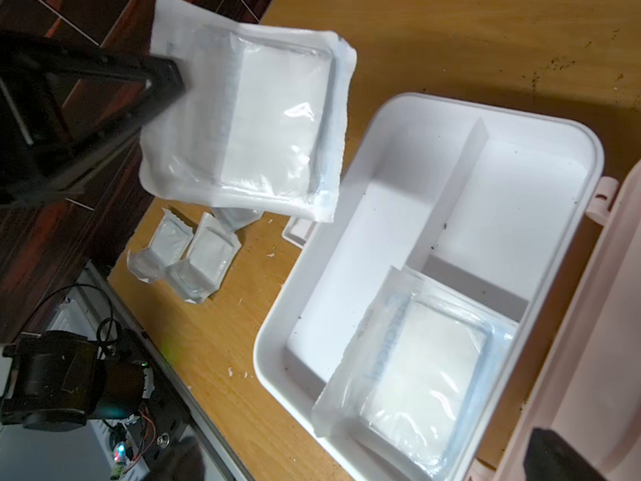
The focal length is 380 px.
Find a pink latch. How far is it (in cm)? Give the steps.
Pixel: (598, 208)
Edge pixels: (594, 221), (612, 178)
Apparent size = √((612 - 594)² + (221 - 178)²) = 47 px
Physical size ≈ 2.3 cm
Distance from the camera = focal length · physical size / apparent size = 380 · 2.3 / 47 = 18.6 cm
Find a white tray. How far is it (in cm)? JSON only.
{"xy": [467, 185], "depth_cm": 24.9}
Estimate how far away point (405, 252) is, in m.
0.255
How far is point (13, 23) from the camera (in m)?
0.527
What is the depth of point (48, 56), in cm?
16.1
